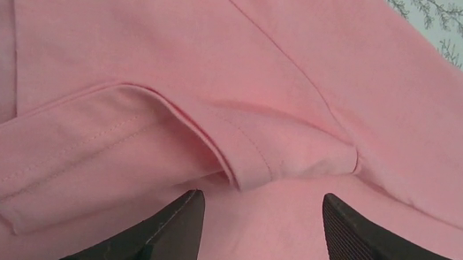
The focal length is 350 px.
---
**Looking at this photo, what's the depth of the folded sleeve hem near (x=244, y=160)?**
6.0 in

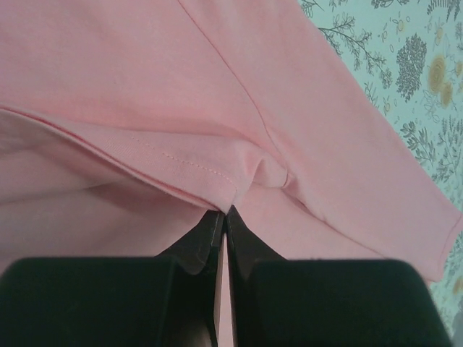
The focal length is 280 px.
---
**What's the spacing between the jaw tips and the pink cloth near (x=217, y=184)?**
0.5 in

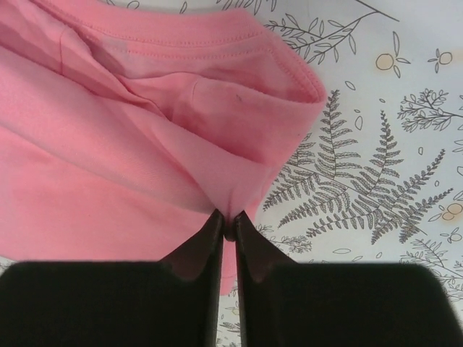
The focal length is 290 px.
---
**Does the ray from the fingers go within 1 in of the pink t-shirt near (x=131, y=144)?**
no

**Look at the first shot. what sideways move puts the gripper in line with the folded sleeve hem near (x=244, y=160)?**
left by 0.3 in

